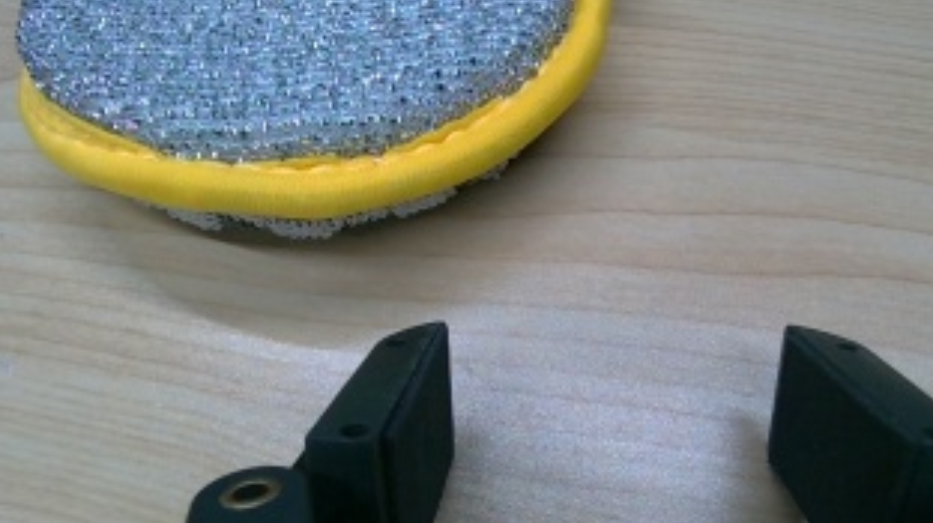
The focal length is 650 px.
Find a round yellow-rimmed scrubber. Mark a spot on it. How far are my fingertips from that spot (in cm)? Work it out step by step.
Where the fingertips would meet: at (612, 402), depth ≈ 11.2 cm
Round yellow-rimmed scrubber: at (294, 115), depth ≈ 10.8 cm
Ahead = object depth - fingertip depth = 10.8 - 11.2 = -0.4 cm
Right of the fingertips ≈ -5.3 cm
Down from the fingertips ≈ -4.8 cm
Straight-line distance = √(ahead² + right² + down²) = √((-0.4)² + (-5.3)² + (-4.8)²) = 7.2 cm
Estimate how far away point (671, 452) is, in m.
0.11
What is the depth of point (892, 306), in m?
0.12
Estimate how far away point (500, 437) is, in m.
0.11
